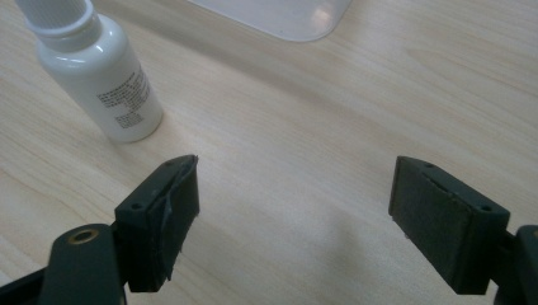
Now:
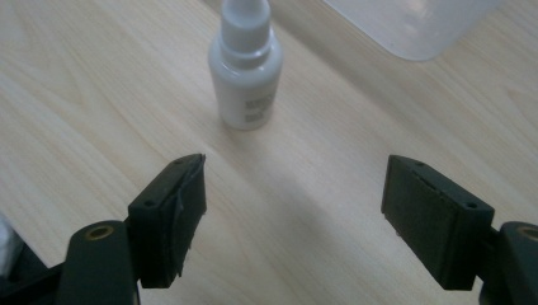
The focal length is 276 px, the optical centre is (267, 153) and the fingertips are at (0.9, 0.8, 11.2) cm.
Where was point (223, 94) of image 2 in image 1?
[76, 96]
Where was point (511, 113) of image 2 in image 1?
[416, 69]
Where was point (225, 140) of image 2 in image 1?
[111, 156]
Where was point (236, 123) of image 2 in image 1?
[118, 135]
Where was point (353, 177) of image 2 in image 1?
[263, 164]
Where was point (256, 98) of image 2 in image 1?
[109, 89]
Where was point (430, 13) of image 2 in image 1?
out of view
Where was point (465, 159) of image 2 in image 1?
[381, 120]
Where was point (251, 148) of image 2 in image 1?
[142, 158]
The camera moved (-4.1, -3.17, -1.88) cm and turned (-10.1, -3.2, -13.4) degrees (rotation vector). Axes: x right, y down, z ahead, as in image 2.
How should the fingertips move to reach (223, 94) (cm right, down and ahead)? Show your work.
Match in image 1: (76, 96)
Lens distortion: small
Without the rotation = (76, 96) rotated by (10.1, 3.2, 13.4) degrees = (110, 3)
Shift in x = 110 - 223 = -113 px
Pixels from centre = 110 - 267 = -157 px
Depth = (focal length * move right - pixels from centre * move ahead) / shift = (276 * (-4.1) - (-157) * (-1.88)) / (-113) = (-1131.6 - 295.16) / (-113) = -1426.76 / (-113) = 12.6 cm
Right of the camera = (x - centre x) * depth / focal length = (223 - 267) * 12.6 / 276 = -2.0 cm
Down from the camera = (y - centre y) * depth / focal length = (94 - 153) * 12.6 / 276 = -2.7 cm
Offset = (right, down, depth) - fingertips = (-2.0, -2.7, 12.6) - (0.9, 0.8, 11.2) = (-2.9, -3.5, 1.4) cm
Would closing now pinch that exact spot? no
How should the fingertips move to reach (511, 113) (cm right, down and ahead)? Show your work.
Match in image 1: (416, 69)
Lens distortion: small
Without the rotation = (416, 69) rotated by (10.1, 3.2, 13.4) degrees = (470, 52)
Shift in y = 52 - 113 = -61 px
Pixels from centre = 52 - 153 = -101 px
Depth = (focal length * move down - pixels from centre * move ahead) / shift = (276 * (-3.17) - (-101) * (-1.88)) / (-61) = (-874.92 - 189.88) / (-61) = -1064.8 / (-61) = 17.5 cm
Right of the camera = (x - centre x) * depth / focal length = (511 - 267) * 17.5 / 276 = 15.5 cm
Down from the camera = (y - centre y) * depth / focal length = (113 - 153) * 17.5 / 276 = -2.5 cm
Offset = (right, down, depth) - fingertips = (15.5, -2.5, 17.5) - (0.9, 0.8, 11.2) = (14.6, -3.3, 6.3) cm
Would closing now pinch that exact spot? no
